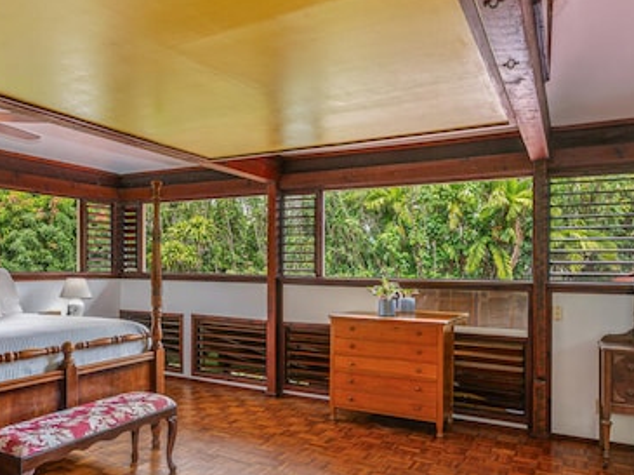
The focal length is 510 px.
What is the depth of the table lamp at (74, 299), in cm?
516.8
